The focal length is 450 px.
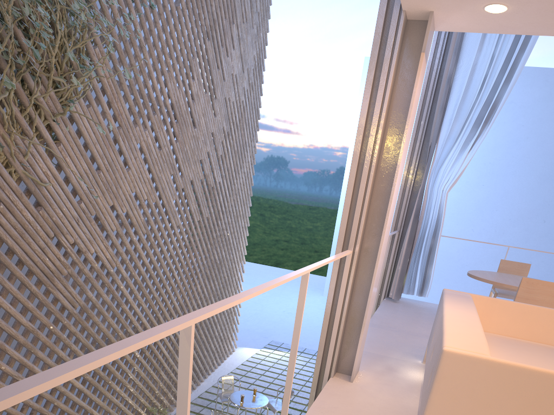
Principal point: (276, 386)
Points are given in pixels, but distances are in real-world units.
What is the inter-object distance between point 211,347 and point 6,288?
3047 millimetres

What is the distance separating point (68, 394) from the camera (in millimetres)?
2578

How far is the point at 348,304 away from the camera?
1667 millimetres

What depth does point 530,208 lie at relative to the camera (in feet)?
26.5

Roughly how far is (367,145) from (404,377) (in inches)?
35.0

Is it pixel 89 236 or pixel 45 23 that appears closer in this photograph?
pixel 45 23

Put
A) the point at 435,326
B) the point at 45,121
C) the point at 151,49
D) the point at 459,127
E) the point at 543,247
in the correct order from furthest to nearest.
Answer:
the point at 543,247
the point at 459,127
the point at 151,49
the point at 45,121
the point at 435,326

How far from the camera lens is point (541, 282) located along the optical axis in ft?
7.20

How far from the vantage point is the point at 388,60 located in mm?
1339

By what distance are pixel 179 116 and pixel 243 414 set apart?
8.23 feet

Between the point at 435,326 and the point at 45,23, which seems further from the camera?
the point at 45,23

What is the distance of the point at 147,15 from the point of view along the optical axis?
257 cm

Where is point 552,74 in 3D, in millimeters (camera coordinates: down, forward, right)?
(-5145, 7345, 4548)

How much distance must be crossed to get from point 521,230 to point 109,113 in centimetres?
809

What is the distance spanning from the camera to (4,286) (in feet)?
6.48

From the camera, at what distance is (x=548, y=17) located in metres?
1.20

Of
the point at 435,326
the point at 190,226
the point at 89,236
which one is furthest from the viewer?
the point at 190,226

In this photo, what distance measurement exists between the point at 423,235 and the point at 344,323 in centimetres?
187

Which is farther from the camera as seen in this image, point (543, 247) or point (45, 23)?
point (543, 247)

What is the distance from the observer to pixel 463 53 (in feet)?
9.08

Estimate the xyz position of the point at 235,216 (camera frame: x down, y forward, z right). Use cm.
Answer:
(-183, 481, -45)

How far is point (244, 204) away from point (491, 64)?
9.43 ft

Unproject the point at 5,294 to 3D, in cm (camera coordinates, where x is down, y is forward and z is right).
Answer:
(-42, 205, -125)
